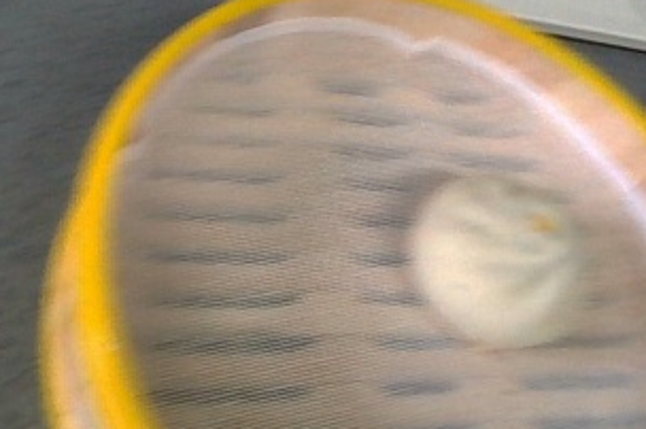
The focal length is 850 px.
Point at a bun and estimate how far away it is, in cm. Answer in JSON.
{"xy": [496, 260], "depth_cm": 25.7}
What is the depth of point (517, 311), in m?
0.255
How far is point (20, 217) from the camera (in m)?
0.276
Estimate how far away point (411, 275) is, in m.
0.281
